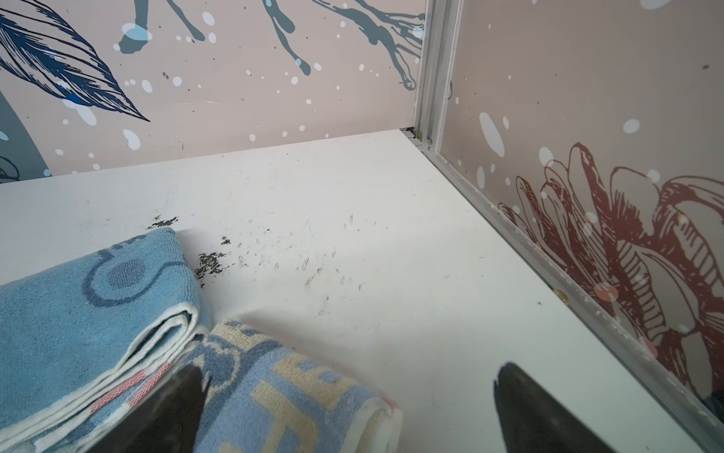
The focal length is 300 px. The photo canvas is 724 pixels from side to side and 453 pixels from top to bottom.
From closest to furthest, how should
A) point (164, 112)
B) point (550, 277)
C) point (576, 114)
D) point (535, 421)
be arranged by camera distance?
1. point (535, 421)
2. point (576, 114)
3. point (550, 277)
4. point (164, 112)

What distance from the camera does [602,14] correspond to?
22.5cm

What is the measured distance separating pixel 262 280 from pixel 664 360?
33.5cm

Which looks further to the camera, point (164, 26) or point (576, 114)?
point (164, 26)

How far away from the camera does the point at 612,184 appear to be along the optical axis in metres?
0.254

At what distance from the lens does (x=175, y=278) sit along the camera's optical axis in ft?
0.692

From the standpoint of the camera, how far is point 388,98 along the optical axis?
48.7cm

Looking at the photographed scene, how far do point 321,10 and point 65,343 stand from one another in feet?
1.388

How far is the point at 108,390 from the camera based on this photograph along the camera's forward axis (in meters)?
0.175

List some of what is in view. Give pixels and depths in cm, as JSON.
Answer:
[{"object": "blue towel", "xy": [67, 314], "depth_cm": 19.8}]

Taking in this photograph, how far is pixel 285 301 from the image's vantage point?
244 millimetres

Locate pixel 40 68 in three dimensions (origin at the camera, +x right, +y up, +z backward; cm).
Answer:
(-39.2, 17.8, -33.3)

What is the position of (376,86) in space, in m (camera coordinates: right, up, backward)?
(0.023, 0.212, -0.470)

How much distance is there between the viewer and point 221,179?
373 mm

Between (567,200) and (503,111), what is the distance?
121mm

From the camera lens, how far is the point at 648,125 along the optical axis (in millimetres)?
218

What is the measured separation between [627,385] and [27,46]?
25.44 inches

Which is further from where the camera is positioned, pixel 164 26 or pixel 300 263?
pixel 164 26
